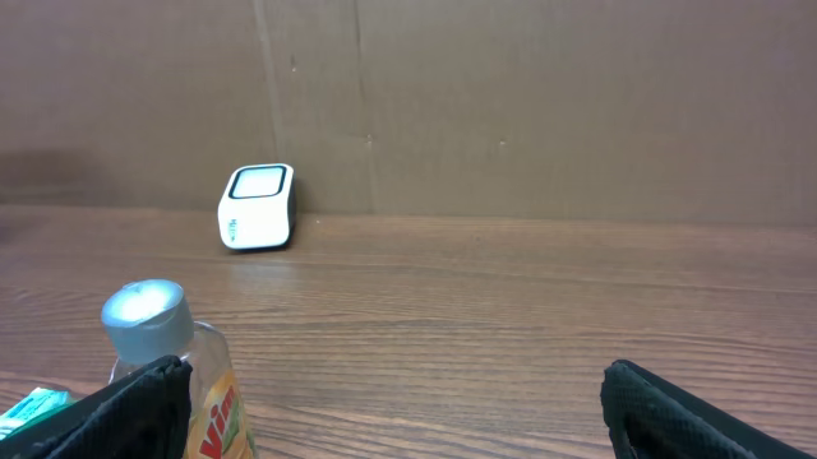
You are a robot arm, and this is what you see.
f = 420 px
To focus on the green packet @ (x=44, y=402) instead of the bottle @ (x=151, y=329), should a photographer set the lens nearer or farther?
Farther.
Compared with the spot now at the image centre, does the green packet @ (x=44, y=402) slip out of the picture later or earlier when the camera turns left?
Later.
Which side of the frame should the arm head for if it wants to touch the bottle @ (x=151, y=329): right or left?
Left.
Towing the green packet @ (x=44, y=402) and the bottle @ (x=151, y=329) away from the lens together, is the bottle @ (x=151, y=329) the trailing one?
Yes.
